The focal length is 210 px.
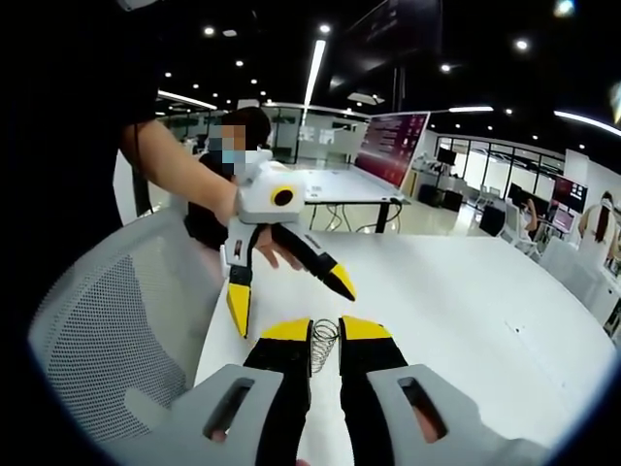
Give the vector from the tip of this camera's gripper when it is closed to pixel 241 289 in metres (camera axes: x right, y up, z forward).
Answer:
(-0.075, 0.006, 0.046)

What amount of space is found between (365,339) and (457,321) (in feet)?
1.154

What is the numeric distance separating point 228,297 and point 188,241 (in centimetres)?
18.1

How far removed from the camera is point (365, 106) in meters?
4.889

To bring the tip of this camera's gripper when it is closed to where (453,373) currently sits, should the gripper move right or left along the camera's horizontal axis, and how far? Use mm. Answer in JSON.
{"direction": "right", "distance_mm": 195}

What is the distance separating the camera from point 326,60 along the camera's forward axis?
294.9cm

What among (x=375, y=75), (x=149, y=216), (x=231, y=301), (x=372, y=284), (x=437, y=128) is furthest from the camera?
(x=437, y=128)

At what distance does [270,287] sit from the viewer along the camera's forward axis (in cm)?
36.3

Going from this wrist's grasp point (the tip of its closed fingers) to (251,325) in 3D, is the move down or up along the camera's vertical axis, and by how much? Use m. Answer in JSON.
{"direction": "down", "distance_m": 0.085}

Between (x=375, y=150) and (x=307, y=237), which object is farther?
(x=375, y=150)

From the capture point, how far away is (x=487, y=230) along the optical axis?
337.9cm

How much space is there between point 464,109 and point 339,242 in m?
4.991

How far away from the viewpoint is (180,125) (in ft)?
14.418

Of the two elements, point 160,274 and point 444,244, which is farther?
point 444,244

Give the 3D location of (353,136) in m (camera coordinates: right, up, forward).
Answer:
(0.938, 2.482, 5.110)

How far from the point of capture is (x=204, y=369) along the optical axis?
18.5cm

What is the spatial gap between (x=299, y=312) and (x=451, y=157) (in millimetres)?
5019

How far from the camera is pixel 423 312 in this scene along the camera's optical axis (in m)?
0.330

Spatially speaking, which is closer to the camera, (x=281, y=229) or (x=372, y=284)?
(x=281, y=229)

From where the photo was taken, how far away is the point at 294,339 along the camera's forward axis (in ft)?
0.275

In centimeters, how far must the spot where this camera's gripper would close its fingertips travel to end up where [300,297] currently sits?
23.5

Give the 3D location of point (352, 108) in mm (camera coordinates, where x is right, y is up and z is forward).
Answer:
(942, 3347, 4986)

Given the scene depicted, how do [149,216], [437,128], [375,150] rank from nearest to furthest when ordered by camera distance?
[149,216]
[375,150]
[437,128]

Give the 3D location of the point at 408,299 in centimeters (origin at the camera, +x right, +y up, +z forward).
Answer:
(18.0, -14.1, 36.6)

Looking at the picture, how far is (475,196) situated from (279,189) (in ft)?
19.746

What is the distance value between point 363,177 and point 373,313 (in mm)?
481

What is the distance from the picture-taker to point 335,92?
4.454 meters
